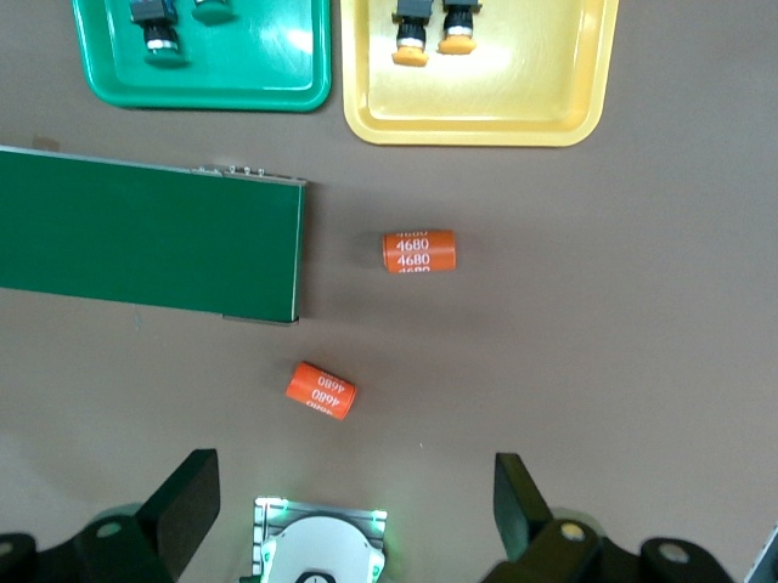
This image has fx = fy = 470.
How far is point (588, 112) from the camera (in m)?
0.480
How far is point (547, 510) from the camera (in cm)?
11.7
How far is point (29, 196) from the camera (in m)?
0.475
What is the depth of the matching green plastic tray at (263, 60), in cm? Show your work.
Real size ~ 25.2 cm
Opposite edges: (82, 55), (330, 55)
Size in the image = 330 - 82 = 248 px
Distance = focal length * real size / size in the image = 470 * 25.2 / 248 = 47.8 cm
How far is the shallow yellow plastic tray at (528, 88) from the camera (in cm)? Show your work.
Real size ~ 26.5 cm
Opposite edges: (343, 73), (607, 73)
Size in the image = 607 - 343 = 264 px
Distance = focal length * real size / size in the image = 470 * 26.5 / 264 = 47.2 cm
